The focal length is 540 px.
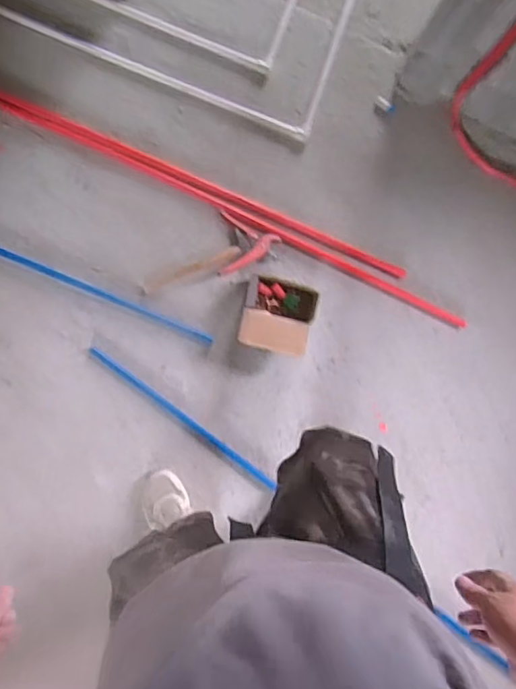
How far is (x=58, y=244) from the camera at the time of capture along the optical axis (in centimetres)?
142.3

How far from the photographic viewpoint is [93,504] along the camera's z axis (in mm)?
1402

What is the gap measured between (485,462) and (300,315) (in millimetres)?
669

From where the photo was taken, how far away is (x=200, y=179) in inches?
59.96

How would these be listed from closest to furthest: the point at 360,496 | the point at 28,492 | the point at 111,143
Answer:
the point at 360,496
the point at 28,492
the point at 111,143

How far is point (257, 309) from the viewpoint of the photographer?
144.2cm

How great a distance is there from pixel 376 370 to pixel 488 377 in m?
0.325

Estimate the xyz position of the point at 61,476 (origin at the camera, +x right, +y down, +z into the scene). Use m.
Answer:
(-0.507, 0.342, 1.399)

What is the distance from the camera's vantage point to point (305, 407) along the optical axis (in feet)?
4.911

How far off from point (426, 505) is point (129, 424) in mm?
839

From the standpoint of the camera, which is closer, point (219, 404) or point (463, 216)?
point (219, 404)

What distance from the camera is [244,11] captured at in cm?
163.0

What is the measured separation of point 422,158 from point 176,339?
912mm

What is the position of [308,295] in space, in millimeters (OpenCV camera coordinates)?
(135, -132, 1460)

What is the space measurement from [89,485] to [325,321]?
775 mm

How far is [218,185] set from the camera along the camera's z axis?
153.1 cm

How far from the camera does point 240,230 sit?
4.920 ft

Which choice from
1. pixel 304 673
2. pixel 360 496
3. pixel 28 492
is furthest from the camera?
pixel 28 492

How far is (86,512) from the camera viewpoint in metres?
1.397

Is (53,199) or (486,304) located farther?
(486,304)

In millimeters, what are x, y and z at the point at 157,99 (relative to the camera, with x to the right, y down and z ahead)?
(-288, -706, 1560)

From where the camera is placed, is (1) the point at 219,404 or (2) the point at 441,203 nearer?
(1) the point at 219,404

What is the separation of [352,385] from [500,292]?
54.6cm
